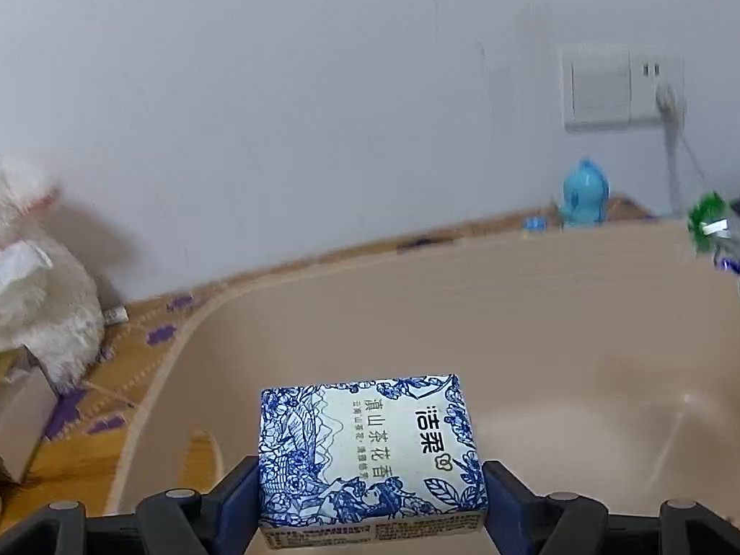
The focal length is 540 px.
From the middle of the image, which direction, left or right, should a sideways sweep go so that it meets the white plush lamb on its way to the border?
left
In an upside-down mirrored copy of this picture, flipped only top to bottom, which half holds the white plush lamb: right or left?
left
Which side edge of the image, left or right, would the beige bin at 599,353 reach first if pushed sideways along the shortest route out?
right
